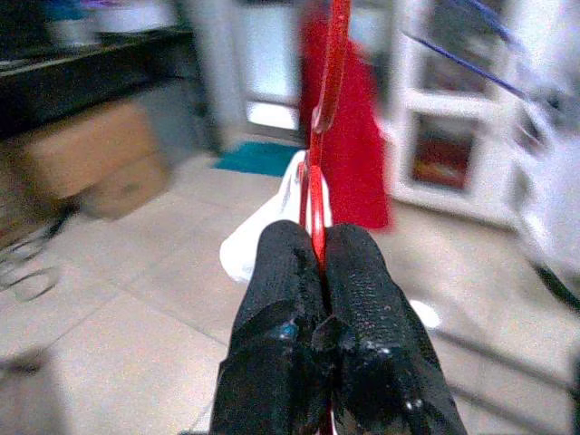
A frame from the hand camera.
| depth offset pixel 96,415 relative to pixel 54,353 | -15 centimetres |
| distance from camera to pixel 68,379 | 95 centimetres |
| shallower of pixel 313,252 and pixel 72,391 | pixel 313,252 |
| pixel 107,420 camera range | 86 centimetres |
